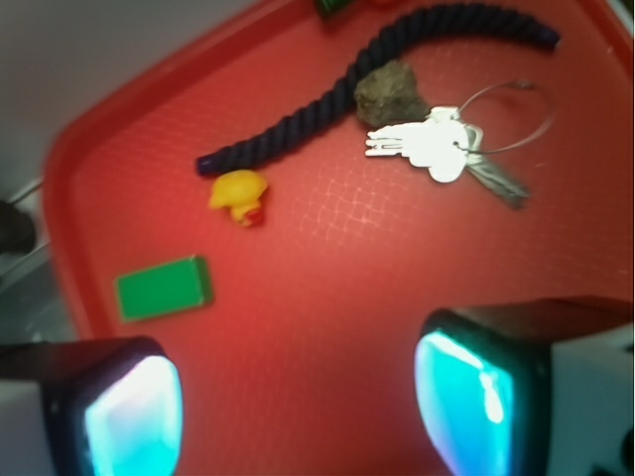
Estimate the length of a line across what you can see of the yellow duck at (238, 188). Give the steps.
Real span ≈ 2.8 cm
Edges: (235, 219), (241, 170)
Span in the image = √((241 − 235)² + (219 − 170)²) = 49 px
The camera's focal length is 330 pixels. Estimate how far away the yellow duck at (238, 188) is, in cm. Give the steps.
Depth = focal length × real span / span in the image = 330 × 2.8 / 49 = 18.9 cm
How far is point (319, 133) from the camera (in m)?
0.197
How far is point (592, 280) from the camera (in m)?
0.165
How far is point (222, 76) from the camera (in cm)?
21.2
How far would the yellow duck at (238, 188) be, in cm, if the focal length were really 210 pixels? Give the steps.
Depth = focal length × real span / span in the image = 210 × 2.8 / 49 = 12.0 cm
